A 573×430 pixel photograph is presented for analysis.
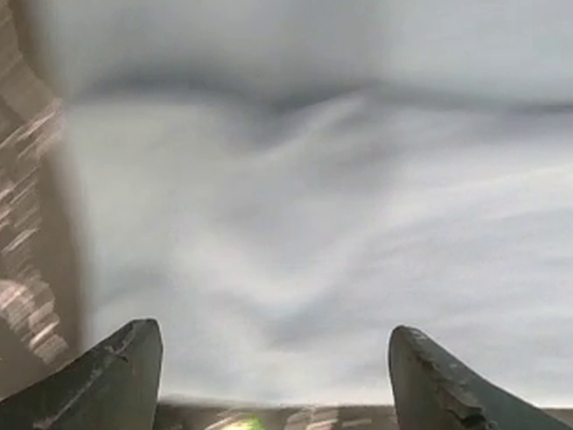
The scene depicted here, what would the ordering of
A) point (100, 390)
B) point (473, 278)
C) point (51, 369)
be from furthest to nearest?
1. point (51, 369)
2. point (473, 278)
3. point (100, 390)

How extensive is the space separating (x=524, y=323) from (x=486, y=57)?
0.10 meters

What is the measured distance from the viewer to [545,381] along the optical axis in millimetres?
247

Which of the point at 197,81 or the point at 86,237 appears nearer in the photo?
the point at 197,81

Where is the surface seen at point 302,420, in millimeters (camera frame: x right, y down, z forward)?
(6, 80, 262)

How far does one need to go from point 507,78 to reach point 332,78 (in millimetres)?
52

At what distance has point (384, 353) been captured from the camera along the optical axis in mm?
247

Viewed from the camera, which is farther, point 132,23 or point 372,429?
point 372,429

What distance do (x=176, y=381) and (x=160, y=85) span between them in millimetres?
113

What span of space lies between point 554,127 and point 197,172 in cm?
11.3

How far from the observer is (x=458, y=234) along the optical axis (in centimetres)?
22.7

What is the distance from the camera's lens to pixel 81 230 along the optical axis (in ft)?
0.78

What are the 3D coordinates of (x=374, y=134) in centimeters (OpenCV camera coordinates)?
(2.7, -2.5, 21.5)

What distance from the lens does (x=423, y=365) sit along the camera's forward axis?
11.9 cm

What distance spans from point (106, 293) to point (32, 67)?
8.2 centimetres

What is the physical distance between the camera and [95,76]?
21.5 centimetres

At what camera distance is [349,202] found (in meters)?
0.23

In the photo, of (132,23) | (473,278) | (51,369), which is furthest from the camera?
(51,369)

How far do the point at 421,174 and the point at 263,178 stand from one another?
1.99 inches

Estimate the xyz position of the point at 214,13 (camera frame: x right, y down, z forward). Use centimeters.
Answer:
(-2.1, -5.9, 20.5)

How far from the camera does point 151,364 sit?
0.14 meters

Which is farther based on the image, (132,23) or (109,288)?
(109,288)

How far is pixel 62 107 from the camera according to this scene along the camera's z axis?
0.22 metres
